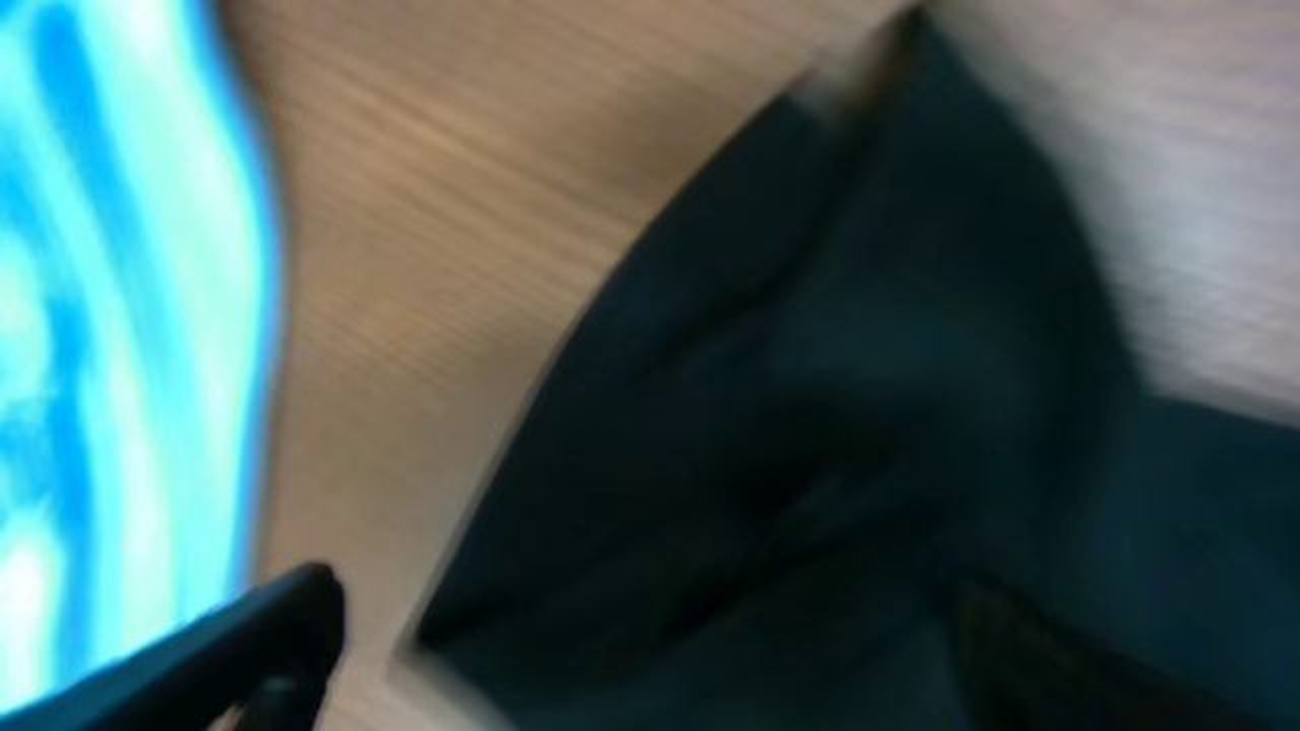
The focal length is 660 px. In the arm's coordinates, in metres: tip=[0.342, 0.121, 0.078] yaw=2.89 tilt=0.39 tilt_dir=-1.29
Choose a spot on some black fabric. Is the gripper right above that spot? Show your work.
Black fabric: pixel (846, 425)
Spot straight below the gripper: (710, 460)
Error right in the picture ≈ 0.033 m
Error up in the picture ≈ 0.011 m
Picture right, in the arm's axes = (cos(yaw), sin(yaw)) = (cos(2.89), sin(2.89)) = (-0.969, 0.249)
Picture up, in the arm's axes = (-sin(yaw), cos(yaw)) = (-0.249, -0.969)
Move = error right × picture right + error up × picture up = 0.033 × (-0.969, 0.249) + 0.011 × (-0.249, -0.969) = (-0.035, -0.002) m
New position = tip + move = (0.342, 0.121) + (-0.035, -0.002) = (0.307, 0.119) m
Length of the move = √((-0.035)² + (-0.002)²) = 0.035 m
Lined up (within 0.02 m)? 0.035 ≥ 0.02, so no
